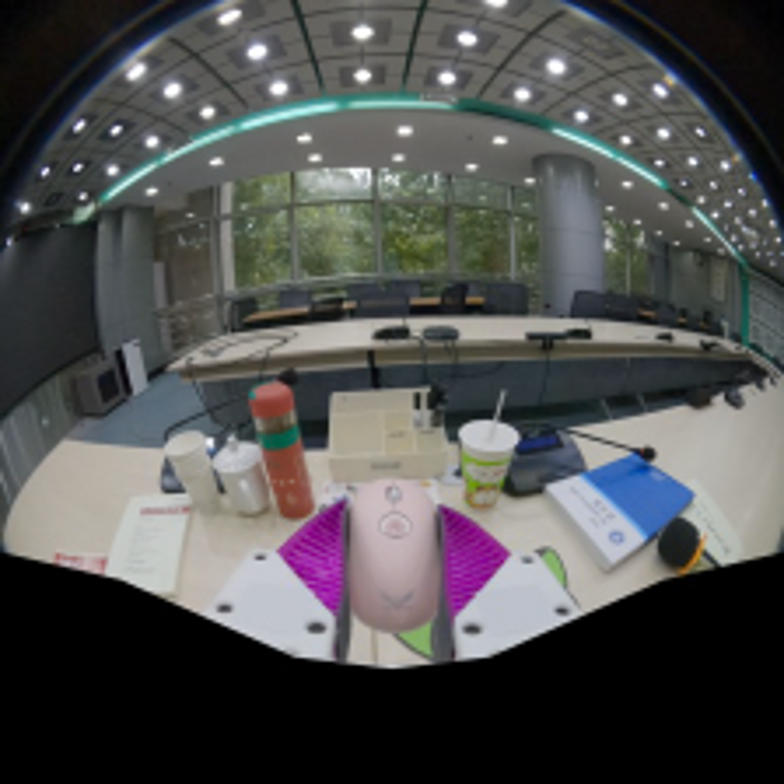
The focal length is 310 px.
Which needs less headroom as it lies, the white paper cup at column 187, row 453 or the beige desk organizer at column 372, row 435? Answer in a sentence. It's the beige desk organizer.
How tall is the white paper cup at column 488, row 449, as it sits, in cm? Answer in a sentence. It's 13.4 centimetres tall.
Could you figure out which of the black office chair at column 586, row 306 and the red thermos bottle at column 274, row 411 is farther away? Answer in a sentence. My answer is the black office chair.
